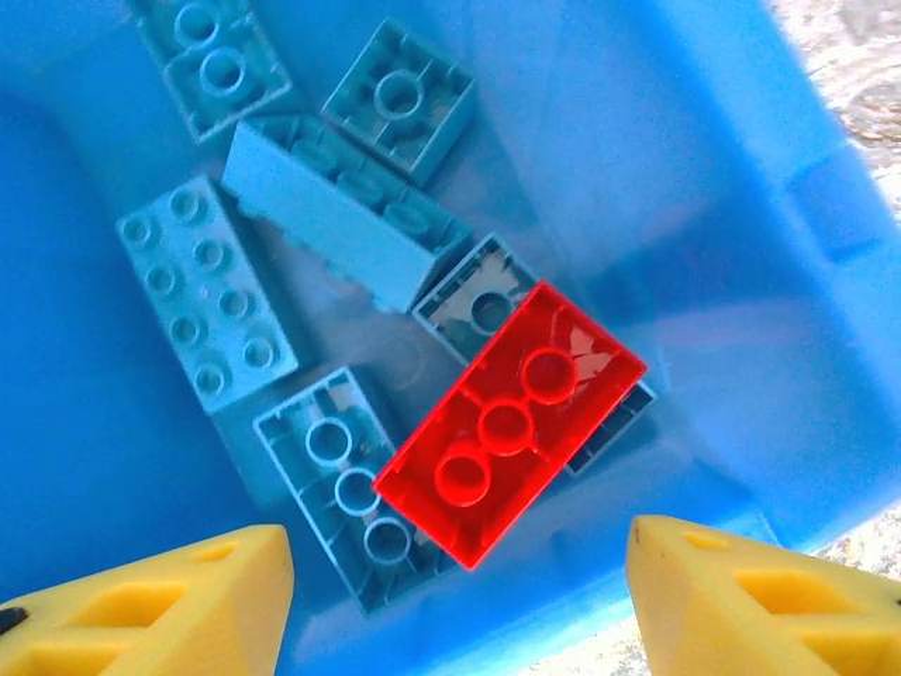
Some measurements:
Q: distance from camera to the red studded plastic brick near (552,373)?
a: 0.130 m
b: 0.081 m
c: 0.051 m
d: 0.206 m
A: a
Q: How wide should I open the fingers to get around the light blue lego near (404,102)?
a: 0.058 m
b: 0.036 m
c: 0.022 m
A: b
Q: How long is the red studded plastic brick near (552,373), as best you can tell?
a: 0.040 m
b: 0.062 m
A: b
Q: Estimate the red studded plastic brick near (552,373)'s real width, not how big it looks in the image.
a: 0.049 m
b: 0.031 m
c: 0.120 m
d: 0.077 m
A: b
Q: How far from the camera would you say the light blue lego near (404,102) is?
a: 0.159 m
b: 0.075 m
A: a
